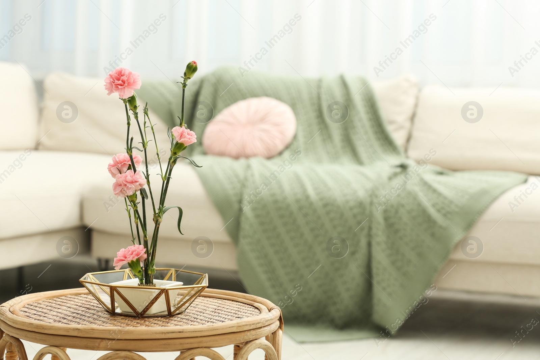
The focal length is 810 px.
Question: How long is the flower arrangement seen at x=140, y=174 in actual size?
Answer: The maximum extent of the flower arrangement seen at x=140, y=174 is roughly 0.4 meters.

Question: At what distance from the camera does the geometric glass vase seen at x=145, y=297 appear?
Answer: The geometric glass vase seen at x=145, y=297 appears at a camera distance of 1.7 meters.

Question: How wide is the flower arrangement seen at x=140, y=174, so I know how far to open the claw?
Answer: Measured across, the flower arrangement seen at x=140, y=174 comes to 0.2 meters.

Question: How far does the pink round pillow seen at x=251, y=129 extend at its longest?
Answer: The span of the pink round pillow seen at x=251, y=129 along its longest direction is 0.4 meters.

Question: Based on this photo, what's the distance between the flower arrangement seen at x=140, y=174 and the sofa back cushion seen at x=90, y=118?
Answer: Measured point to point, the flower arrangement seen at x=140, y=174 and the sofa back cushion seen at x=90, y=118 are 1.8 meters apart.

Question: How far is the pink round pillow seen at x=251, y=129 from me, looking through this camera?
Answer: The distance from the camera to the pink round pillow seen at x=251, y=129 is 3.0 meters.

